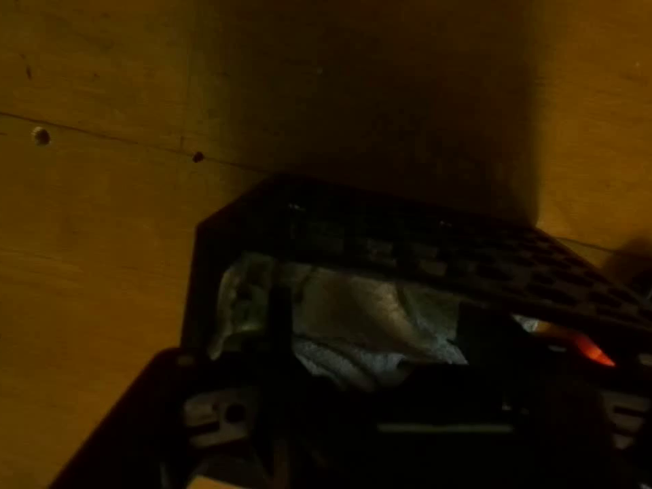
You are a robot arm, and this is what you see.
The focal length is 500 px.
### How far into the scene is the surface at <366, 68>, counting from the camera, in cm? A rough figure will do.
Roughly 24 cm

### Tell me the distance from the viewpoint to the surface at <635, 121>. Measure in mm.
Roughly 239 mm

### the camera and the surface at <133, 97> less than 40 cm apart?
Yep

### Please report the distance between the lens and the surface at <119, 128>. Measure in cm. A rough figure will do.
Roughly 26 cm

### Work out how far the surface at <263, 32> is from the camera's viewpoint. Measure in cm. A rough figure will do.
Roughly 24 cm

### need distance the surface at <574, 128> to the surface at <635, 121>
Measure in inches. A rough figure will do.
Roughly 1 in

